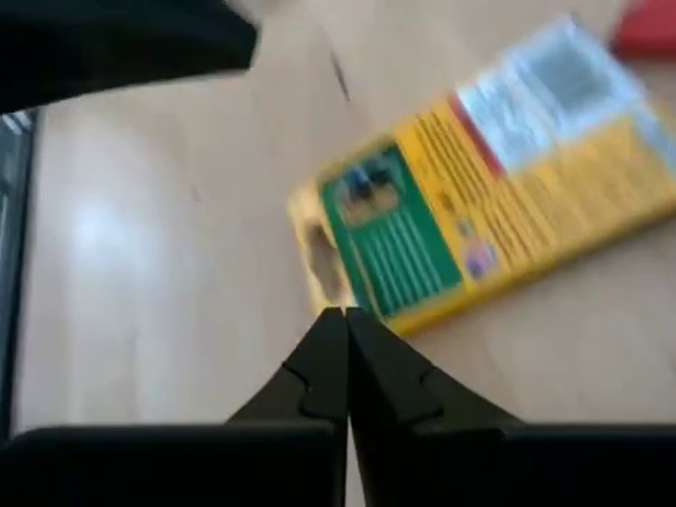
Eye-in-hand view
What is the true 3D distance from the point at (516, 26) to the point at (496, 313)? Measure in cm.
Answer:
10.9 cm or so.
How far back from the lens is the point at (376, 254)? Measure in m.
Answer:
Approximately 0.153 m.
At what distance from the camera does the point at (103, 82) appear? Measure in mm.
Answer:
Roughly 118 mm from the viewpoint.
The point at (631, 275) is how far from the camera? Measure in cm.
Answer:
It's roughly 12.6 cm from the lens.
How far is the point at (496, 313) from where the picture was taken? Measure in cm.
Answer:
Roughly 13.8 cm.
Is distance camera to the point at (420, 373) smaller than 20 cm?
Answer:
yes
